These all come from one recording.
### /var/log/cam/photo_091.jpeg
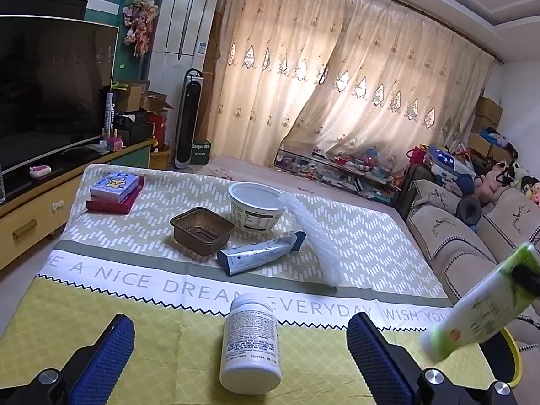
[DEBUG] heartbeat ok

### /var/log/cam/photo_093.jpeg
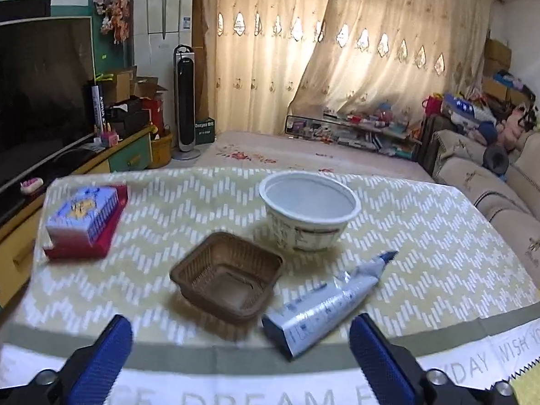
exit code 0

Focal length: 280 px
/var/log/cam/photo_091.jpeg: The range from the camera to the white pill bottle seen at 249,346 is 20 centimeters.
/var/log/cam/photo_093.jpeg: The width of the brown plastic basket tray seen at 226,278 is 7 centimeters.
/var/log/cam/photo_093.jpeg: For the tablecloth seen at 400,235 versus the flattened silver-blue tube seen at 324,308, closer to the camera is the flattened silver-blue tube.
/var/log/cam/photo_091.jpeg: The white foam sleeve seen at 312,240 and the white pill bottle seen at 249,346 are 18 centimeters apart.
